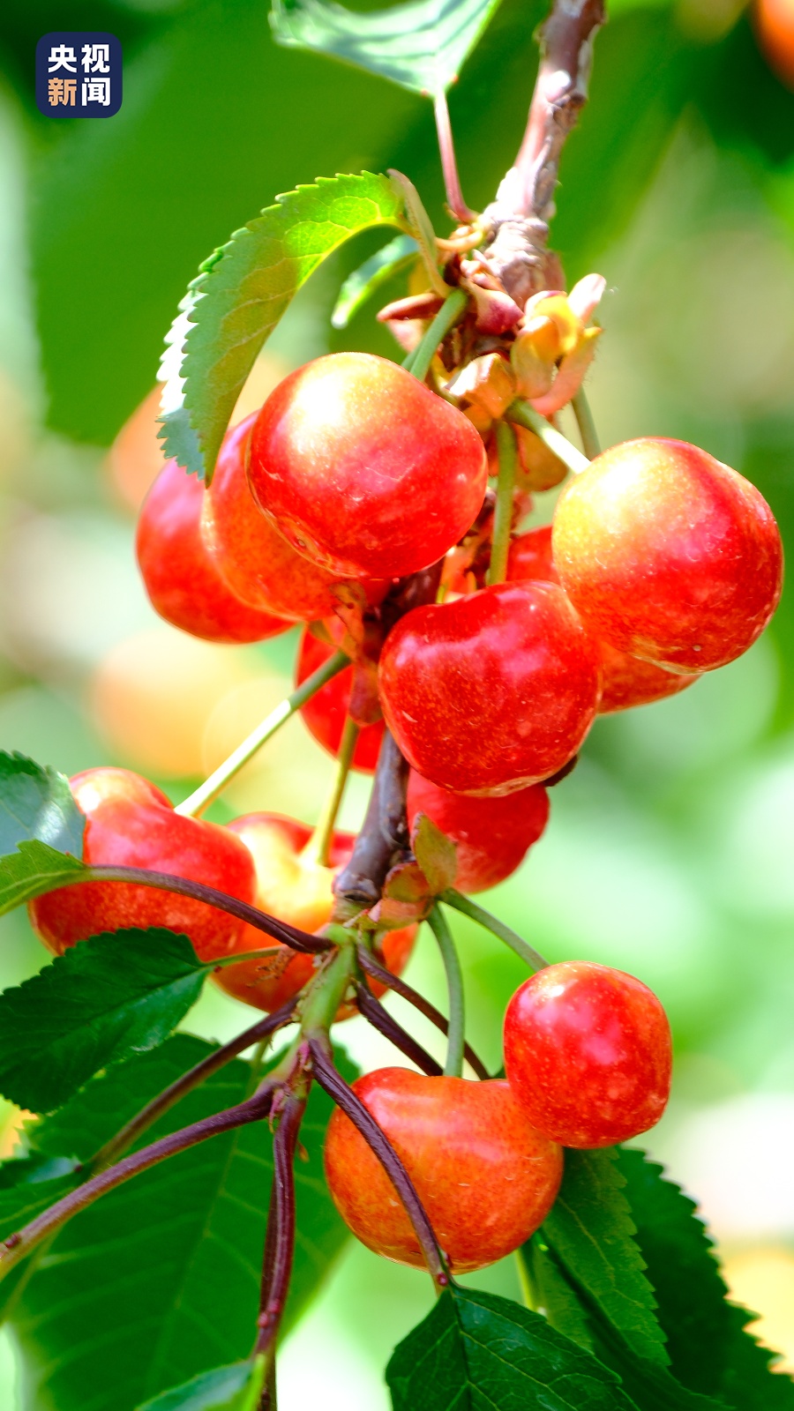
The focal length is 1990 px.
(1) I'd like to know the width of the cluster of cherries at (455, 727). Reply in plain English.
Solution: 0.067 meters or so.
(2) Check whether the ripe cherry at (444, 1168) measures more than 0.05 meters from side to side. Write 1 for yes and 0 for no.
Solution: 0
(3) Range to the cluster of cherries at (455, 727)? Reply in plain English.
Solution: The camera is 0.194 meters from the cluster of cherries at (455, 727).
